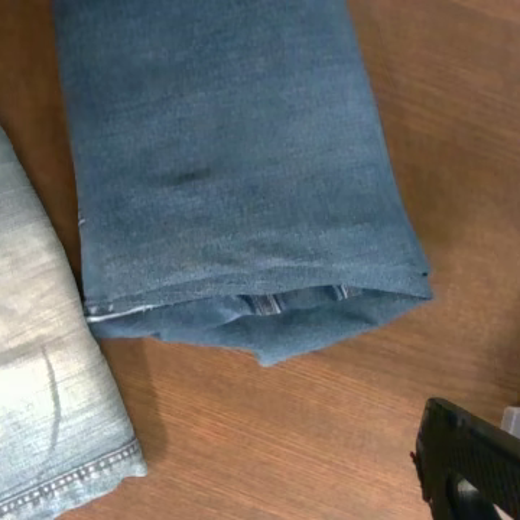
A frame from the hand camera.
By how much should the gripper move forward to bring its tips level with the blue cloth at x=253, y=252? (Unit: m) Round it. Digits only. 0.16
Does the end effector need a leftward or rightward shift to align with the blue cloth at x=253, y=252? right
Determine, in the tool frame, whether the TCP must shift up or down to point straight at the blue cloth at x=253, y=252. down
